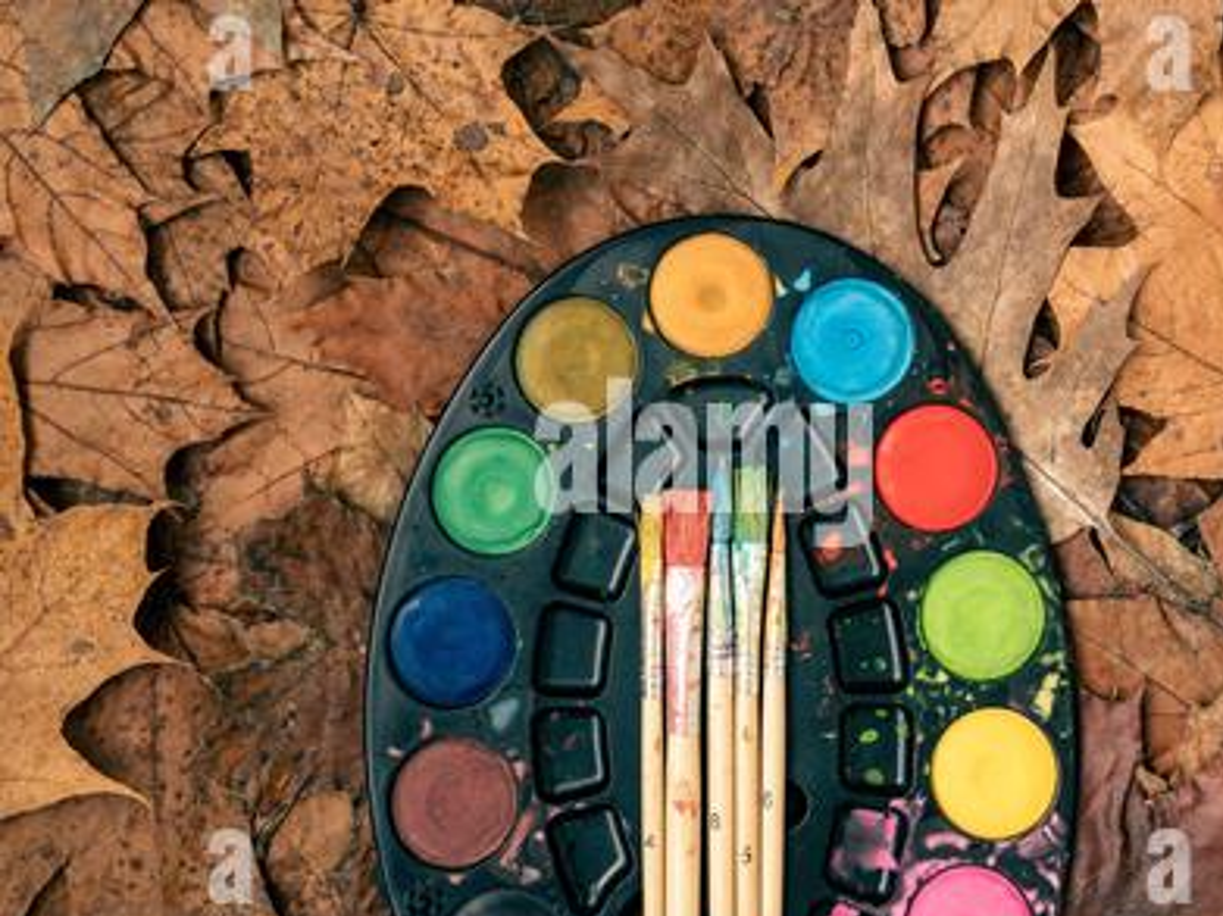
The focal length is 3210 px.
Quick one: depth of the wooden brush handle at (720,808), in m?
It's 0.759 metres away.
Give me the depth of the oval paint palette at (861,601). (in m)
0.770 metres from the camera.
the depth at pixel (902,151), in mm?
784 millimetres, roughly.
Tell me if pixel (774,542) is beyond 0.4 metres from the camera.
Yes
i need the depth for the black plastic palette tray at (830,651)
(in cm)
Roughly 77.0 centimetres from the viewpoint.
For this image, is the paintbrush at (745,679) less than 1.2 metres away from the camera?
Yes
